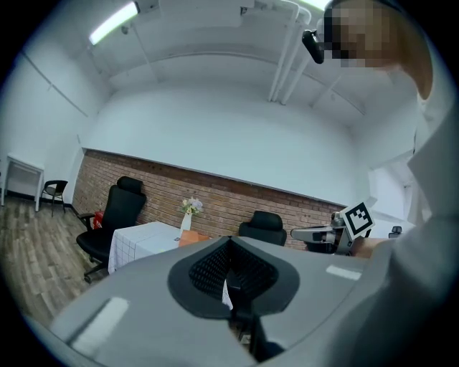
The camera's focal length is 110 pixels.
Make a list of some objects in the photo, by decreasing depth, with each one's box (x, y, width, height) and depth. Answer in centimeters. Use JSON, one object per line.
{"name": "black office chair", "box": [239, 211, 48, 35], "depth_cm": 100.9}
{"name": "white flower vase", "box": [179, 214, 13, 23], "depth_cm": 97.6}
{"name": "orange box", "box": [179, 230, 31, 17], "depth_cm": 77.5}

